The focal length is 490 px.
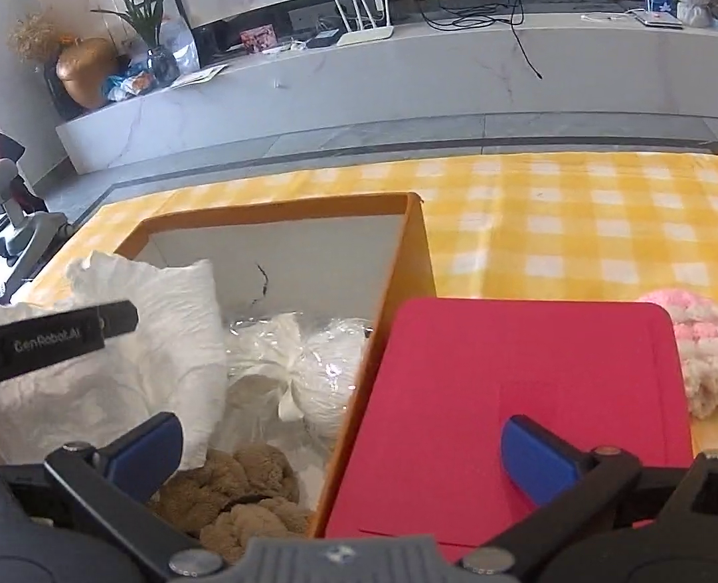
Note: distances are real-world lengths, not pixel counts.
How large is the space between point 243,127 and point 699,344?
6.051ft

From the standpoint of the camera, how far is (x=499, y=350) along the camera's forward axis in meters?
0.182

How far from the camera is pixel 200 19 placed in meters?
1.793

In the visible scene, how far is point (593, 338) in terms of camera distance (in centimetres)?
17.5

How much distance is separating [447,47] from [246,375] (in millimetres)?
1469

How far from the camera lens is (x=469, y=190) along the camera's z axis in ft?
1.578

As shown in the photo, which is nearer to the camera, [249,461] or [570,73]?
[249,461]

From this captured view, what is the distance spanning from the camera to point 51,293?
0.538 meters

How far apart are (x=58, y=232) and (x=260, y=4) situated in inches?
45.99

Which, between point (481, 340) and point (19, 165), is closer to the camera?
point (481, 340)

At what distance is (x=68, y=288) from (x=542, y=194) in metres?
0.548

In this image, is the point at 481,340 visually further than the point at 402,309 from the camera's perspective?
No

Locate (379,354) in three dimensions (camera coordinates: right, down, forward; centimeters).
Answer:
(0.8, 2.6, 20.3)

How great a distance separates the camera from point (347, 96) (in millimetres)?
1647

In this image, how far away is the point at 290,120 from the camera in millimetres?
1766

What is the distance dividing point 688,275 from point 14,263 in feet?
6.348

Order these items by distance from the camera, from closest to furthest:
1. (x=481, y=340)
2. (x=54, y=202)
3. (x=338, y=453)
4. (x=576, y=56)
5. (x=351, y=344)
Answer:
(x=338, y=453) → (x=481, y=340) → (x=351, y=344) → (x=576, y=56) → (x=54, y=202)

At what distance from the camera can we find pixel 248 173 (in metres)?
1.627

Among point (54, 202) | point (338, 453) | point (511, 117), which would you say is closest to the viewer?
point (338, 453)

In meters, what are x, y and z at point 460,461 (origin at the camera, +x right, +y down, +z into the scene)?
(0.033, 0.055, 0.151)

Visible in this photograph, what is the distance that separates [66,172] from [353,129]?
1.627 metres

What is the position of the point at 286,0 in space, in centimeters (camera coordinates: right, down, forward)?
(-27.1, -112.3, 167.6)

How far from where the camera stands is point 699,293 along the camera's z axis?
313 mm
